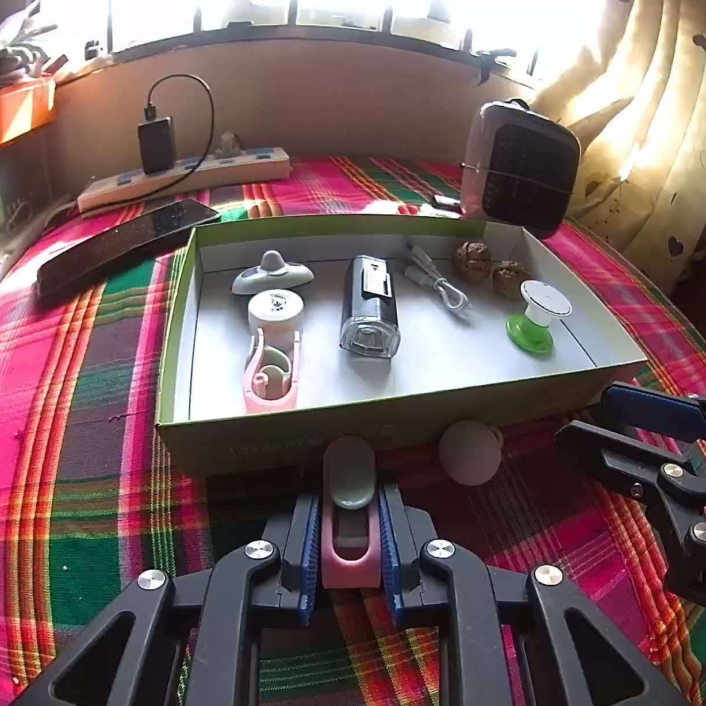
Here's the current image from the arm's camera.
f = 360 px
Q1. Of the two, the green box and the bike light, which is closest to the camera?
A1. the green box

Q2. Which one is less deep in the scene, the small pink holder or the small fan heater?
A2. the small pink holder

Q3. Give me the depth of the power strip.
A3. 32.4cm

Q4. Guess how far the soft bright checked cloth is from the lens.
A4. 13.7cm

